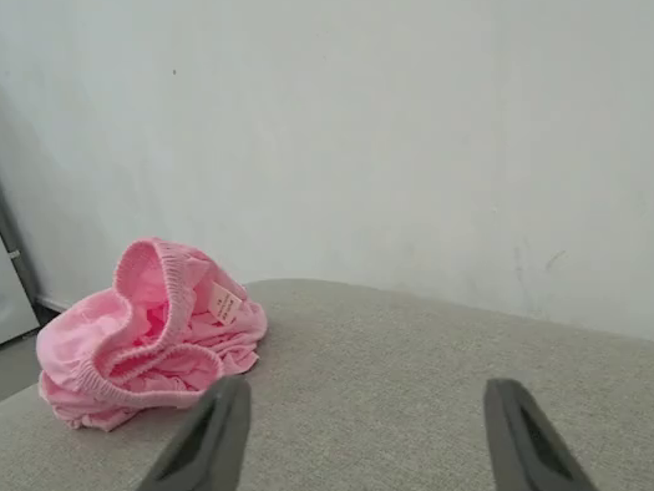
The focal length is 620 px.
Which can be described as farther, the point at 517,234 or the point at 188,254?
the point at 517,234

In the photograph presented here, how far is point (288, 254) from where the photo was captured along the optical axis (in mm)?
887

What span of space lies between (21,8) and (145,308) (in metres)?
0.985

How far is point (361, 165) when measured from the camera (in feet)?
2.356

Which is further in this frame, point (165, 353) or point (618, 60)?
point (618, 60)

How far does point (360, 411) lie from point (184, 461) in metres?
0.279

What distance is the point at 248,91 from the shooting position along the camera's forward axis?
0.816 meters

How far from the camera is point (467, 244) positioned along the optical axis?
650mm

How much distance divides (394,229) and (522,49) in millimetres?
254

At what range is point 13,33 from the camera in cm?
125.0

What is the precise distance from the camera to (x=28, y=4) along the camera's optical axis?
1.154 metres

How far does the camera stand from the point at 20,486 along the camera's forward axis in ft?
1.199

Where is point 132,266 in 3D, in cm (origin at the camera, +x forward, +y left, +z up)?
(43.0, 13.2, -1.5)

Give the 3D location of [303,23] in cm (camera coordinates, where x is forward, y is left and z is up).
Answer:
(70.5, 2.5, 24.1)

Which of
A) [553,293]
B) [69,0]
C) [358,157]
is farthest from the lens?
[69,0]

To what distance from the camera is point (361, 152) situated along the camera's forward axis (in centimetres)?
71.3

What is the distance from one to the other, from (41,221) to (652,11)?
1.427m

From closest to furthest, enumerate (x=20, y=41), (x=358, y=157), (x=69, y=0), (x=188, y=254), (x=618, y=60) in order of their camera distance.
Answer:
(x=188, y=254) → (x=618, y=60) → (x=358, y=157) → (x=69, y=0) → (x=20, y=41)

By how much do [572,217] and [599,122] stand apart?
0.088 meters

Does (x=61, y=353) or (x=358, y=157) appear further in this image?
(x=358, y=157)

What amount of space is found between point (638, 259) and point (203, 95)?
0.611 meters

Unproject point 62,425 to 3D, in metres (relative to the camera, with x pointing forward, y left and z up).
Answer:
(0.425, 0.183, -0.125)

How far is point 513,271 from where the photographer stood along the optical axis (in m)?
0.618
